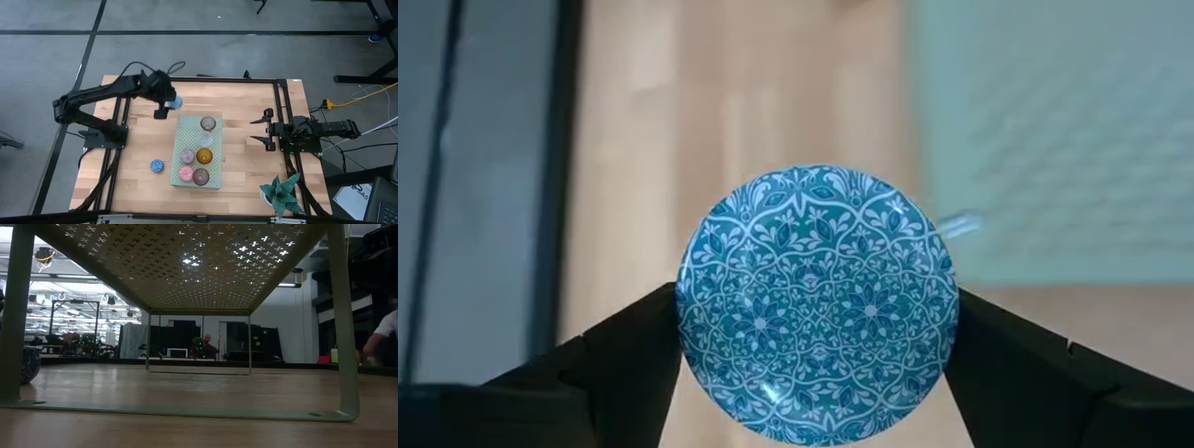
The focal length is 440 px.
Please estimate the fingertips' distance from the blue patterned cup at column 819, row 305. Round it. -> 2 cm
